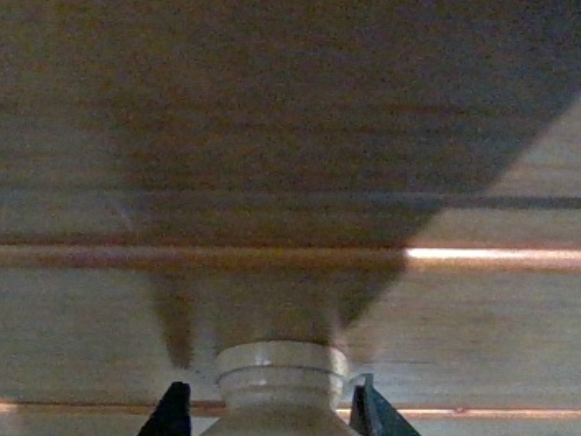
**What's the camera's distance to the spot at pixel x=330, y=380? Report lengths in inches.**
Approximately 3.5 inches.

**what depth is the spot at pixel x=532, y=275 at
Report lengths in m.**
Approximately 0.072 meters.

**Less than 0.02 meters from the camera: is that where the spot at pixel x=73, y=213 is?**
Nope.

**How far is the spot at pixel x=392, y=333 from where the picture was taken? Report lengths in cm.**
Approximately 8.7 centimeters.

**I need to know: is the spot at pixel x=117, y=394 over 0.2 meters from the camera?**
Nope.

